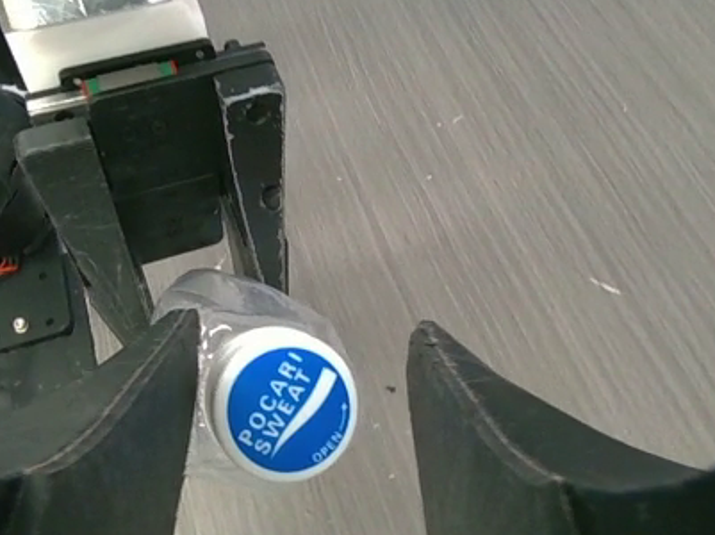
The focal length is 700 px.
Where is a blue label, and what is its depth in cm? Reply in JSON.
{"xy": [287, 405], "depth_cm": 13.2}
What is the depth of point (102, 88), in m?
0.214
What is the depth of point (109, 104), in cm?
21.4
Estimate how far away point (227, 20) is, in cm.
66.5
